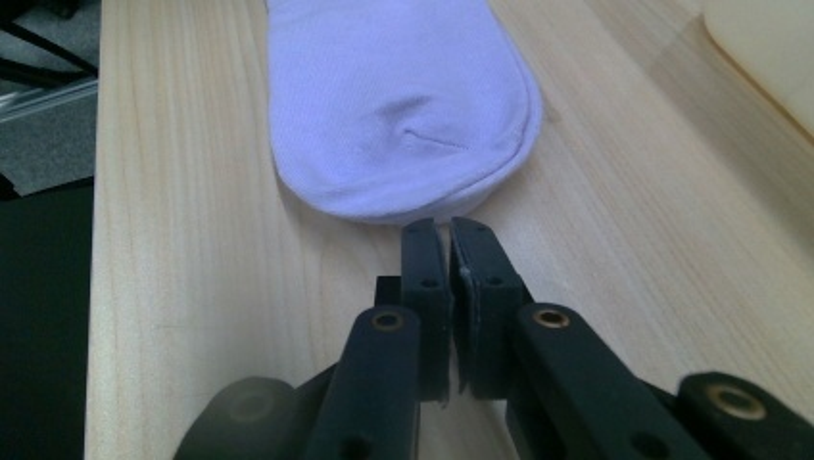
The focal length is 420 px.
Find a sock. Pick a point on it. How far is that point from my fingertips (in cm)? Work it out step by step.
Where the fingertips would meet: pixel (439, 261), depth ≈ 11.2 cm
Sock: pixel (404, 106), depth ≈ 12.6 cm
Forward = object depth − fingertip depth = 12.6 − 11.2 = 1.4 cm
Right of the fingertips ≈ -0.9 cm
Down from the fingertips ≈ -4.6 cm
Total distance = √(forward² + right² + down²) = √(1.4² + (-0.9)² + (-4.6)²) = 4.9 cm
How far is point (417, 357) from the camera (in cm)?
6.1
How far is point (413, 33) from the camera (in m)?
0.14
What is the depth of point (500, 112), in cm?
12.0
